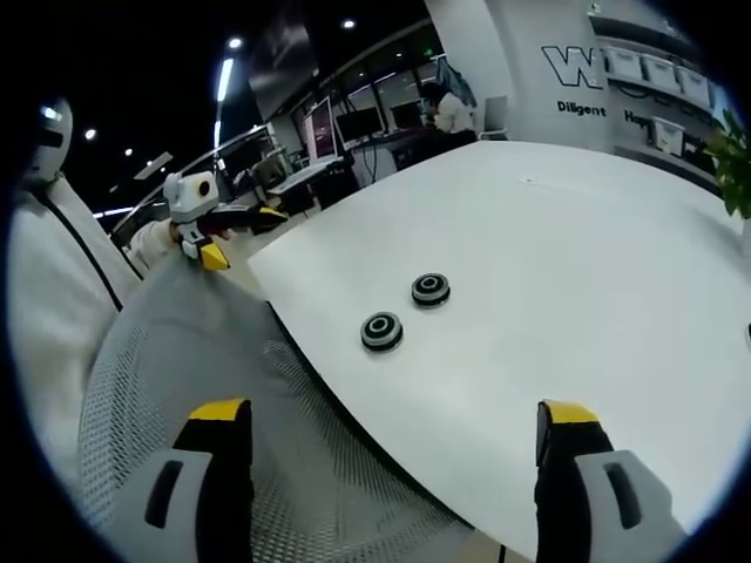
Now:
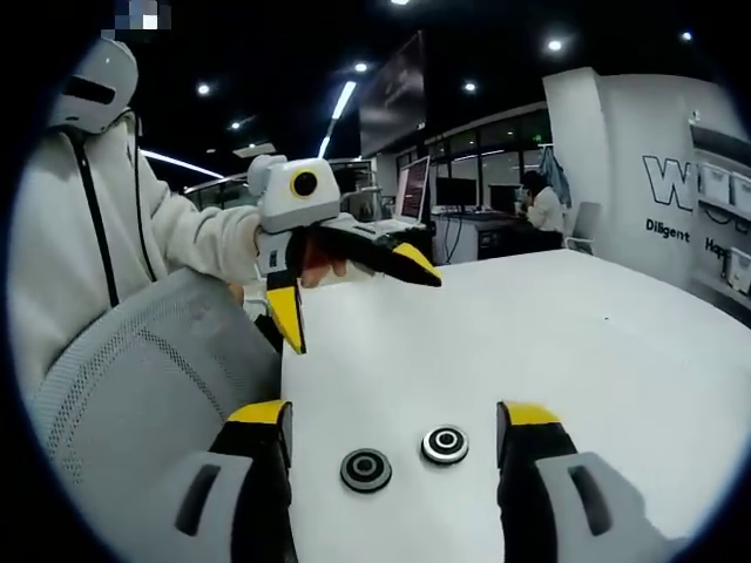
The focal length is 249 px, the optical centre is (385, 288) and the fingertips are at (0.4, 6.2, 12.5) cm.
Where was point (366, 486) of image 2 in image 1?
[384, 341]
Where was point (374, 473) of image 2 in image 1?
[388, 327]
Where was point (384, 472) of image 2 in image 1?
[395, 325]
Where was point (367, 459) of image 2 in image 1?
[380, 319]
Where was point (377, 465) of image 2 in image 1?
[388, 321]
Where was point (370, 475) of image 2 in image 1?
[385, 330]
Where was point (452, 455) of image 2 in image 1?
[437, 292]
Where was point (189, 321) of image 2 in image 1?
[187, 297]
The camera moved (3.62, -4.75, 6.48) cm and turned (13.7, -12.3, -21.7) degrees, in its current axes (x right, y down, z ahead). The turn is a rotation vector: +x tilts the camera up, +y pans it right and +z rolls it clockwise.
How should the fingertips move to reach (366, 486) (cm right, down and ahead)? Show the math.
Match in image 1: (384, 341)
Lens distortion: too large to triangulate
Depth ≈ 15.0 cm
Right of the camera ≈ -1.6 cm
Down from the camera ≈ 15.6 cm
Offset = (right, down, depth) − fingertips = (-1.6, 15.6, 15.0) − (0.4, 6.2, 12.5) = (-2.0, 9.4, 2.5) cm
Is that point where the fingertips would close? no
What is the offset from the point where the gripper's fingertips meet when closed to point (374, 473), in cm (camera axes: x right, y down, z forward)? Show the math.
Match in image 1: (388, 327)
Lens distortion: too large to triangulate
Depth ≈ 16.0 cm
Right of the camera ≈ -0.9 cm
Down from the camera ≈ 14.9 cm
Offset = (right, down, depth) − fingertips = (-0.9, 14.9, 16.0) − (0.4, 6.2, 12.5) = (-1.3, 8.7, 3.5) cm
Is that point where the fingertips would close? no
